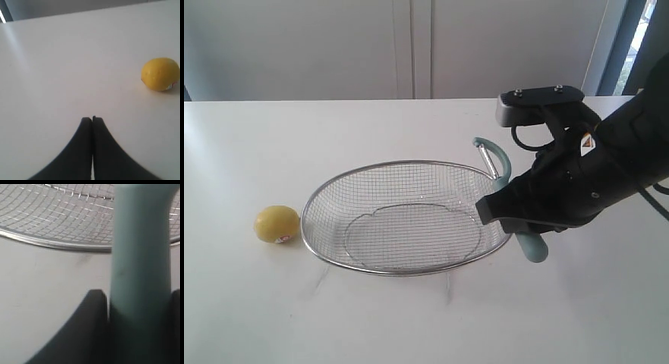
Which has more distance from the camera: the teal peeler at (140, 290) or the surface at (29, 273)? The surface at (29, 273)
Relative to the camera, is the surface at (176, 356) farther off than the surface at (82, 231)? Nope
dist the teal peeler at (140, 290) to the surface at (53, 293)? 189 mm
Pick the nearer of the surface at (132, 350) and the surface at (39, 211). The surface at (132, 350)
Give the 3D distance separating the surface at (34, 302) and the surface at (176, 356). 201 mm
How far is the surface at (53, 293) from where the picture was taken? 288 mm
Can you tell how far the surface at (34, 302) is from the camera? 292 mm
Estimate how far the surface at (39, 211) lies from the surface at (132, 350) in the physical scene. 210 mm
